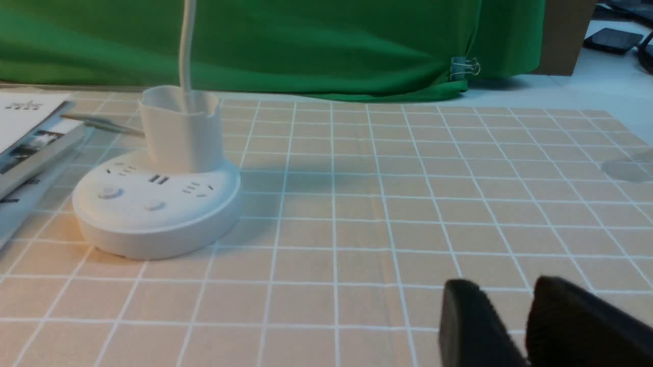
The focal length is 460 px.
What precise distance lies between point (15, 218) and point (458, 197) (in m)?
0.39

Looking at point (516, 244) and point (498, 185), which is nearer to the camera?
point (516, 244)

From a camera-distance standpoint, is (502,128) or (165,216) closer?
(165,216)

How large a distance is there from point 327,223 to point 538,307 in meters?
0.29

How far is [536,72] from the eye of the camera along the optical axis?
0.76 m

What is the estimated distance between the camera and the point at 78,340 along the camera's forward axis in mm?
291

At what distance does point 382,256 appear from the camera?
371mm

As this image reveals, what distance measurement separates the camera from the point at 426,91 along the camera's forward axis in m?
0.65

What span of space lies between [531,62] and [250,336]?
586 mm

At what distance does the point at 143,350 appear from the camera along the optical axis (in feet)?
0.94

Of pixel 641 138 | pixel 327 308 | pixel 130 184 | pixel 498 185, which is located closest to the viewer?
pixel 327 308

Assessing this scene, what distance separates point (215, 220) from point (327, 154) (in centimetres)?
17.8

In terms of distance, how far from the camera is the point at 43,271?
1.113 ft

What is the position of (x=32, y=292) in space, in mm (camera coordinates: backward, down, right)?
(-322, 73, -204)

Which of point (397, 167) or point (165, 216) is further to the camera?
point (397, 167)

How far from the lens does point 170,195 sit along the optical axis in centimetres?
37.3

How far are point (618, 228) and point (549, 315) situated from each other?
369 mm

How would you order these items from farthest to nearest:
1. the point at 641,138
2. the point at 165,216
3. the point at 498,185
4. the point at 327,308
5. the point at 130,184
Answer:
1. the point at 641,138
2. the point at 498,185
3. the point at 130,184
4. the point at 165,216
5. the point at 327,308

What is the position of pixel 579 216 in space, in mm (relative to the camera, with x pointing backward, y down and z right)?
(-430, 26, 235)

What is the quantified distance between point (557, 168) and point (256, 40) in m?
0.40

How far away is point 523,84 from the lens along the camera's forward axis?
2.369ft

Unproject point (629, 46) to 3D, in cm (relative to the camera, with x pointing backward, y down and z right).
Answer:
(-87.8, -26.9, 57.7)

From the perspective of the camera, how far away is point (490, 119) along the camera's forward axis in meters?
0.60
